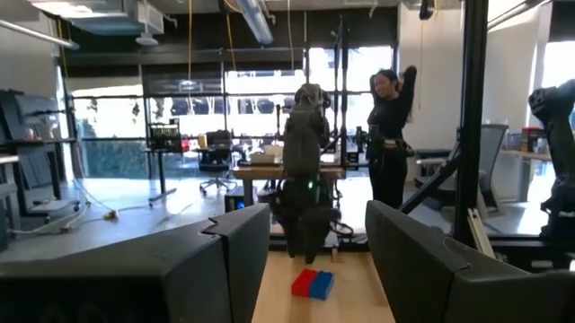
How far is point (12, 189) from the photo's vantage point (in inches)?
117.77

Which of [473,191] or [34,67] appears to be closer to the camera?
[473,191]

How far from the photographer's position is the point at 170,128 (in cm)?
417.7

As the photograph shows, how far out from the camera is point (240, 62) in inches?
182.02

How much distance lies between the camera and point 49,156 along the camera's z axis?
3.71m

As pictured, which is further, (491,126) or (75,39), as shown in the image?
(75,39)

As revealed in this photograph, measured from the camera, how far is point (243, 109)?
457.9cm

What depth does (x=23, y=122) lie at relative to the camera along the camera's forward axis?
369.3cm

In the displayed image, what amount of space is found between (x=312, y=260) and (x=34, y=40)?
5.61m

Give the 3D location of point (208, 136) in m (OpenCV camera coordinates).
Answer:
(-1.124, -0.377, 4.010)

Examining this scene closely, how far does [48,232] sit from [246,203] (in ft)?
8.23

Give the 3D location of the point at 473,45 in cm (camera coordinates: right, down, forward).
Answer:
(39.4, -25.7, 62.2)

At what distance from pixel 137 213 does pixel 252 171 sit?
2368 millimetres

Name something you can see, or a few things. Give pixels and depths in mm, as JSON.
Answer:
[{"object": "person", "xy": [387, 135], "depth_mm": 2043}]

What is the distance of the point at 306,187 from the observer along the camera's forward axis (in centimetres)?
50.2

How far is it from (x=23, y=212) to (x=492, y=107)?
19.334 ft

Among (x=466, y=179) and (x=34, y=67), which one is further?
(x=34, y=67)

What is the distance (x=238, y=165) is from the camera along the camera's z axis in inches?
83.47
